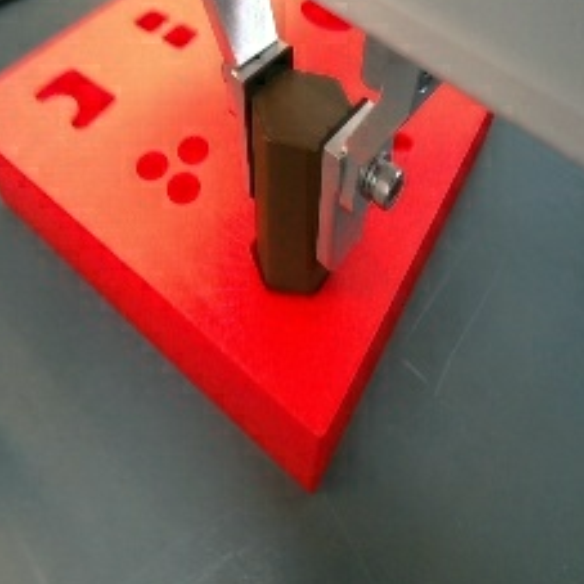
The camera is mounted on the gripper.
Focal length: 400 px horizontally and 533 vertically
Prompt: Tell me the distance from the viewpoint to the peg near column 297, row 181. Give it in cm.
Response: 12.8

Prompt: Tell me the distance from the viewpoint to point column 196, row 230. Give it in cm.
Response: 17.4

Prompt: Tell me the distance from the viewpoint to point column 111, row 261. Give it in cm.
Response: 17.8

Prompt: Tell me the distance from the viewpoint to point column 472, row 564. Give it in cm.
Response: 16.7

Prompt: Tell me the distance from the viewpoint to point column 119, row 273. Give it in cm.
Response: 18.1

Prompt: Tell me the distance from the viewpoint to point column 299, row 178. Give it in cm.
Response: 12.7

